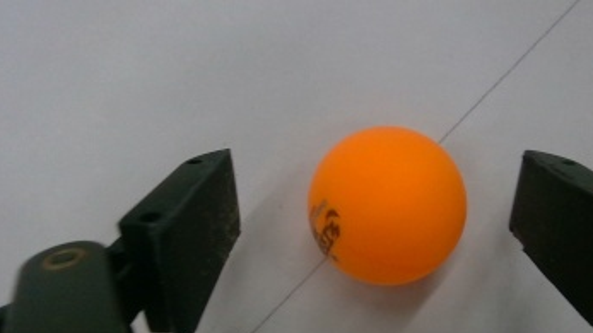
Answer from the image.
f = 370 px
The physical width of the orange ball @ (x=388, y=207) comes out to 3.5 cm.
